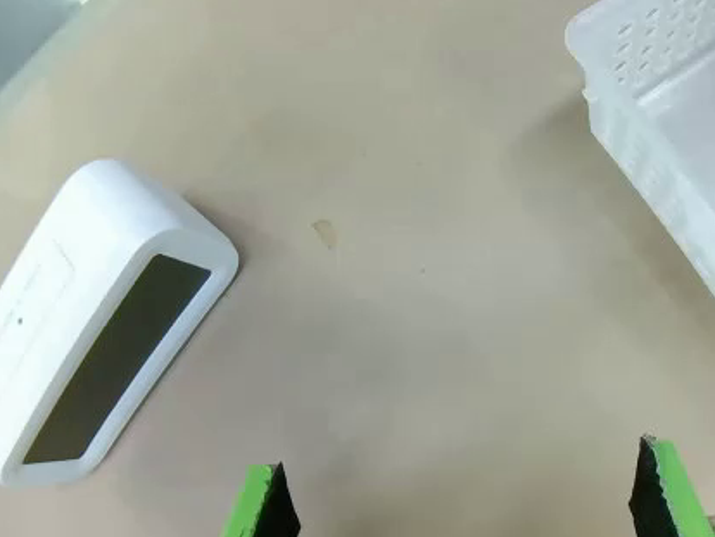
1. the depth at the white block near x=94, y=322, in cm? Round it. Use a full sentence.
From where the picture was taken, the white block near x=94, y=322 is about 21 centimetres away.
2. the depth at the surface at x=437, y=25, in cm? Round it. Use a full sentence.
From where the picture was taken, the surface at x=437, y=25 is about 26 centimetres away.
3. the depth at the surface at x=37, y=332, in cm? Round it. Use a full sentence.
From where the picture was taken, the surface at x=37, y=332 is about 21 centimetres away.
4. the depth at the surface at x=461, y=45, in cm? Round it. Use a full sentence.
From where the picture was taken, the surface at x=461, y=45 is about 26 centimetres away.
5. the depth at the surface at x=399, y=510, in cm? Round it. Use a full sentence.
From where the picture was taken, the surface at x=399, y=510 is about 23 centimetres away.
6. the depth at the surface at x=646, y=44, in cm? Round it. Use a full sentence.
From where the picture was taken, the surface at x=646, y=44 is about 19 centimetres away.
